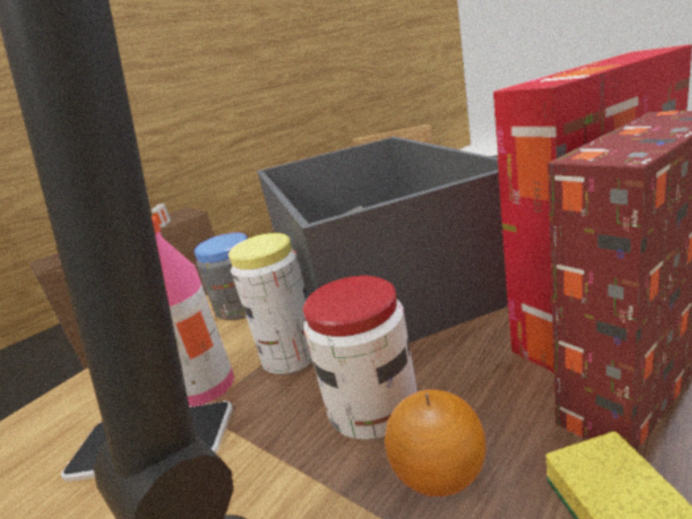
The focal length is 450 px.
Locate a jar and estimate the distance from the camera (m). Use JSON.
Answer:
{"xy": [273, 300], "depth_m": 0.475}

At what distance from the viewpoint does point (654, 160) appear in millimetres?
252

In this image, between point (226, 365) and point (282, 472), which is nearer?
point (282, 472)

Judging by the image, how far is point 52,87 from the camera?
0.185 meters

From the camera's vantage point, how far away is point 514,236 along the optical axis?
408mm

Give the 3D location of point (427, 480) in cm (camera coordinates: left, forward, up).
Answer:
(-5.6, 31.1, -15.1)

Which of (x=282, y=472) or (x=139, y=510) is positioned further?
(x=282, y=472)

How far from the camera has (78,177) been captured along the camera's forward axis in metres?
0.196

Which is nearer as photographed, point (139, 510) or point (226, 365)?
point (139, 510)

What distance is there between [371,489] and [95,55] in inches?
13.31

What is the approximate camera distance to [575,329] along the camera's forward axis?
12.72 inches

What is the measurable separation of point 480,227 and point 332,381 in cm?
24.4

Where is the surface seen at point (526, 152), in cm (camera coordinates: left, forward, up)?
(-14.7, 36.3, 8.8)

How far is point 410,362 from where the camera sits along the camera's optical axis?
404 mm

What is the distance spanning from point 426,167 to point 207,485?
1.909ft

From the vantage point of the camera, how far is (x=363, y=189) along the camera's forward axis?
2.760 feet

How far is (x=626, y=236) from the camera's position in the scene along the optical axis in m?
0.267

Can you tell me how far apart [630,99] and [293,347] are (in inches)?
15.73

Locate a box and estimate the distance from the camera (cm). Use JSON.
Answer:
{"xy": [634, 268], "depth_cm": 27.1}
